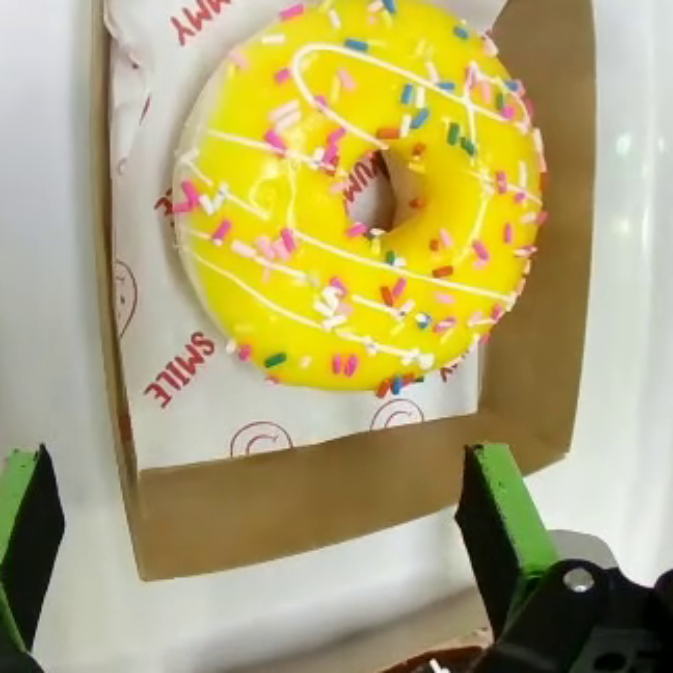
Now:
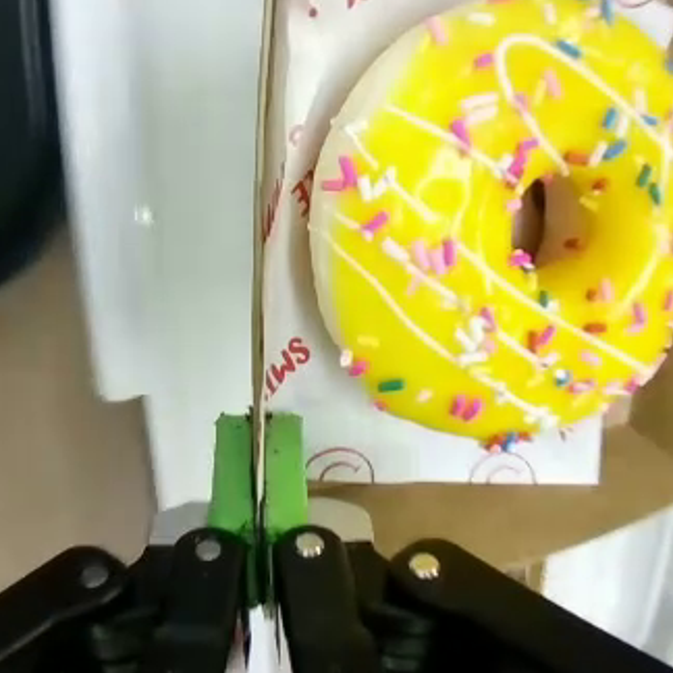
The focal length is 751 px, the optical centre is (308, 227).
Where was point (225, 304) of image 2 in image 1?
[71, 338]
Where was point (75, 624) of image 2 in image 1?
on the gripper
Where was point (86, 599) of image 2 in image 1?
on the gripper
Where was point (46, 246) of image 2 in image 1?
out of view
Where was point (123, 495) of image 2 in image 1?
out of view
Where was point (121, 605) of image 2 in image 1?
on the gripper
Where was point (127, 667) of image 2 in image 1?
on the gripper
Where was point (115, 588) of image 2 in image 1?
on the gripper
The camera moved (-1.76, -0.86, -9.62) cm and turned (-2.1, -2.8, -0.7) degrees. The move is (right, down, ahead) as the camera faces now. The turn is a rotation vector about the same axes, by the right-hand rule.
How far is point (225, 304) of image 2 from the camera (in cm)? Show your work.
In image 1: (71, 338)
Lens distortion: too large to triangulate
Depth ≈ 26.8 cm
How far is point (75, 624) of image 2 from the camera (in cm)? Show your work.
In image 1: it moves with the camera, so can't triangulate
Depth ≈ 8.3 cm
